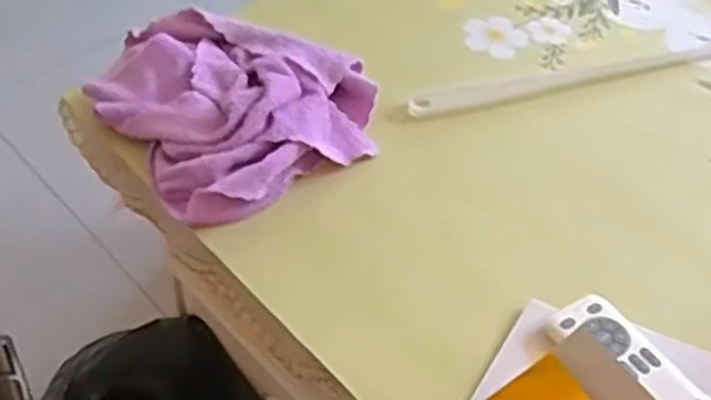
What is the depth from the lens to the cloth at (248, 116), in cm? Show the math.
Edges: (155, 189), (374, 82)
Real span across the line of sight ≈ 19.1 cm
Apparent span = √((374 − 155)² + (189 − 82)²) = 244 px
Focal length ≈ 810 px
Depth = focal length × real span / apparent span = 810 × 19.1 / 244 = 63.4 cm
